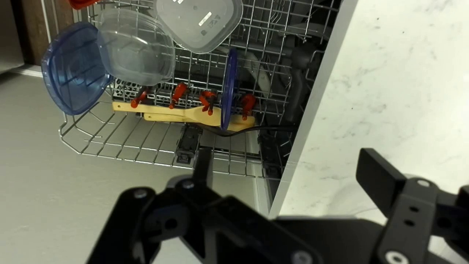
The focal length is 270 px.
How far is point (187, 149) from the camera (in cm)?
64.9
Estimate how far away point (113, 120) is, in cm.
73.0
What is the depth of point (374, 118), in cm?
31.5
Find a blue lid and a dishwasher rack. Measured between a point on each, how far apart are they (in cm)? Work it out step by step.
Blue lid: at (77, 77), depth ≈ 57.7 cm
Dishwasher rack: at (104, 133), depth ≈ 68.5 cm
Gap across the image ≈ 12.0 cm
Depth gap = 68.5 - 57.7 = 10.8 cm
Total distance = sqrt(gap across the image^2 + depth gap^2) = sqrt(12.0^2 + 10.8^2) = 16.1 cm
